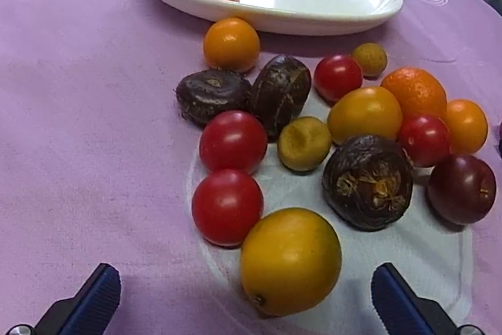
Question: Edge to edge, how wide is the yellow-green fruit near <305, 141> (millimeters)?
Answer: 24mm

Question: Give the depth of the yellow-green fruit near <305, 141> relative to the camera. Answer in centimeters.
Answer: 14.6cm

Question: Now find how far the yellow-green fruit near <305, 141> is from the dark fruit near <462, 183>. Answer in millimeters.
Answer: 82mm

